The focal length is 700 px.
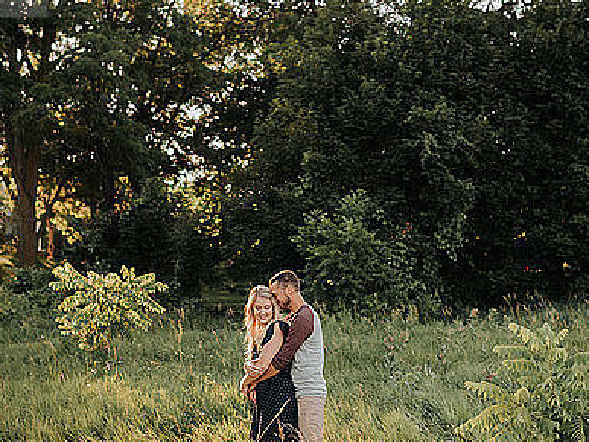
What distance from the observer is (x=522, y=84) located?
50.5 feet

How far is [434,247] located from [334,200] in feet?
7.57

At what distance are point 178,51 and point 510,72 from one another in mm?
12903

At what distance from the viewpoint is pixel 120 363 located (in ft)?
31.4

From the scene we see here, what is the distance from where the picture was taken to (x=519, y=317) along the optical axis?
12.6 metres

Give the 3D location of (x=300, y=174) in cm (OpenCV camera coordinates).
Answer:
(13, -104, 1559)

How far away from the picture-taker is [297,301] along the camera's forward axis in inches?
210

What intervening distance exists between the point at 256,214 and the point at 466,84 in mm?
5288

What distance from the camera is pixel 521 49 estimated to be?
51.3 feet

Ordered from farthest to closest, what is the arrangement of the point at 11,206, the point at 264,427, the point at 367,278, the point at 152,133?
the point at 11,206
the point at 152,133
the point at 367,278
the point at 264,427

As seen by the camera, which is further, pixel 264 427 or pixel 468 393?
pixel 468 393

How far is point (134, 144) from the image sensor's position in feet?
73.0

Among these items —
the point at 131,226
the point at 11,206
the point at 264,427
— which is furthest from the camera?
the point at 11,206

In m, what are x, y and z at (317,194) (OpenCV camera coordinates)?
(0.48, -0.57, 14.78)

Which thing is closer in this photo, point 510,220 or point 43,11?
point 510,220

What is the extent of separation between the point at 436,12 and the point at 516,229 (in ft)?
16.5

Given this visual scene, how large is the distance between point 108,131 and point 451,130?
12394 millimetres

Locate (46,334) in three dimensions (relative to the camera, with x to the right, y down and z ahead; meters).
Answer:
(-4.29, 1.96, 11.95)

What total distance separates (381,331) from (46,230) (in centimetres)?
2634

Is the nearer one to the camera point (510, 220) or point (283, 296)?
point (283, 296)

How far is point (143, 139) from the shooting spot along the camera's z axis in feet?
77.9

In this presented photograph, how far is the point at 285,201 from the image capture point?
48.9 feet

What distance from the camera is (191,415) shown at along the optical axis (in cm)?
664
